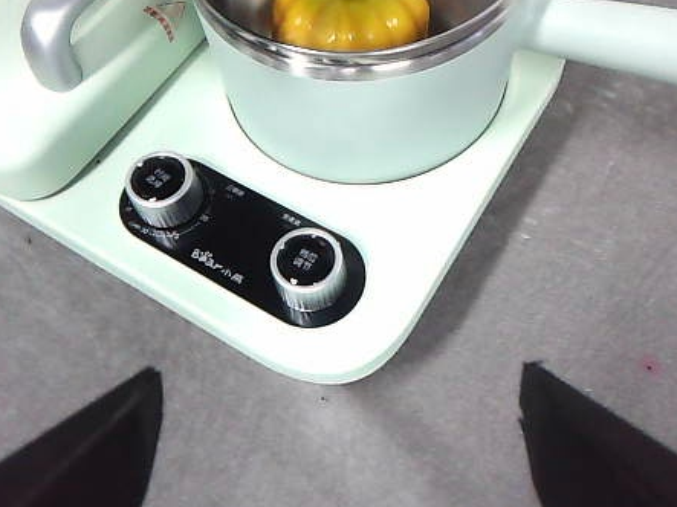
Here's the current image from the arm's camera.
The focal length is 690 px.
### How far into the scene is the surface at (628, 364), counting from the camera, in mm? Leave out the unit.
351

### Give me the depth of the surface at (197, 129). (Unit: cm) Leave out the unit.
36.7

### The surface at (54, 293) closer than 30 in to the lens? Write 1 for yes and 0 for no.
1

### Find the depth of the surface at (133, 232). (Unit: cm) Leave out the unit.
33.8

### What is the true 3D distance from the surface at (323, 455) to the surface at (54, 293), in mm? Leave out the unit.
178

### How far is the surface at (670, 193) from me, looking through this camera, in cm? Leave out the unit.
39.3

